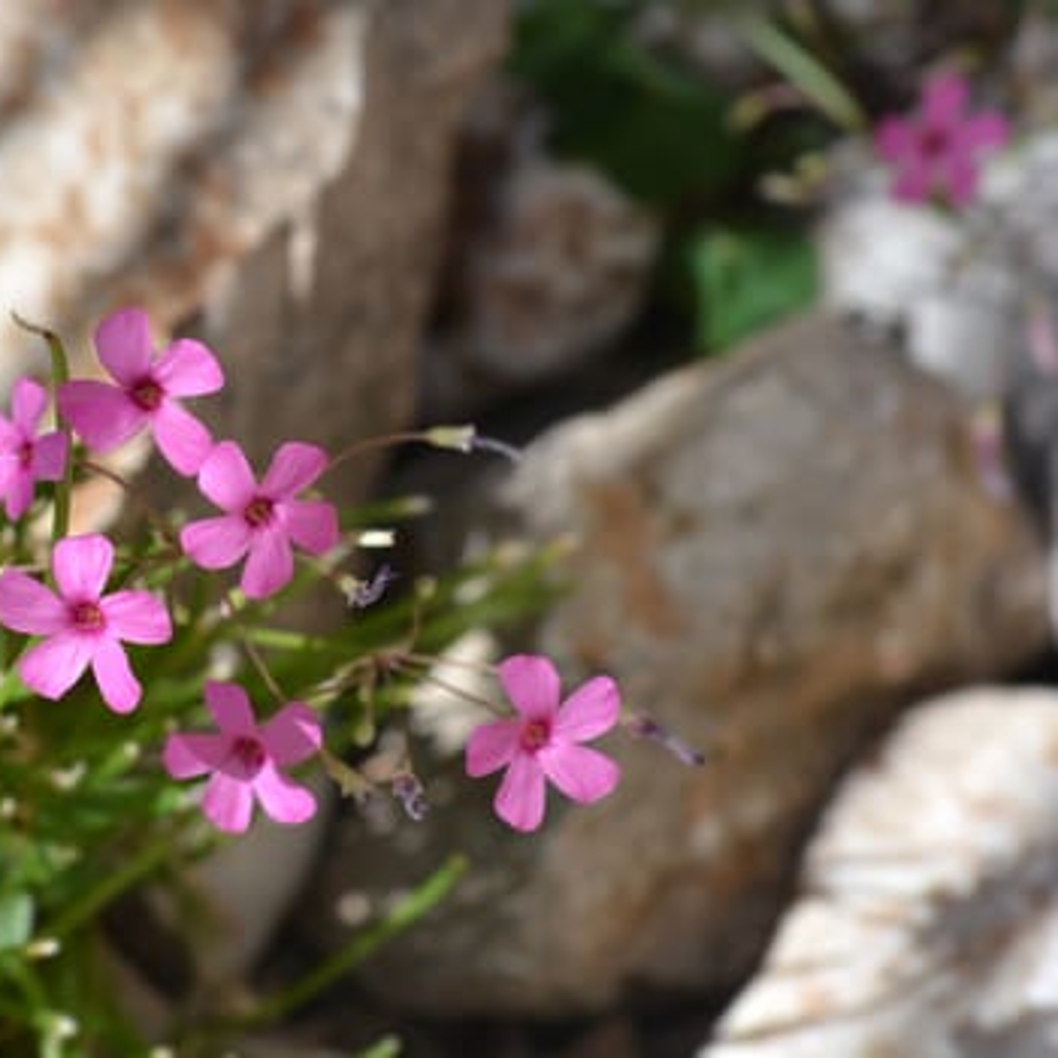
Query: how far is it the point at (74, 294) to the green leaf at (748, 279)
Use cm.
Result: 14.7
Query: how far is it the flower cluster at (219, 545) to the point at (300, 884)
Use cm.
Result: 19.4
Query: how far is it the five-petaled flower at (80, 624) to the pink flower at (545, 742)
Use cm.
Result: 4.4
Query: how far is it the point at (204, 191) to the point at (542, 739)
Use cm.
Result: 15.3
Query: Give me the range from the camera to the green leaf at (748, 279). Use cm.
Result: 50.3
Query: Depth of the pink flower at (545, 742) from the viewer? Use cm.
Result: 27.3
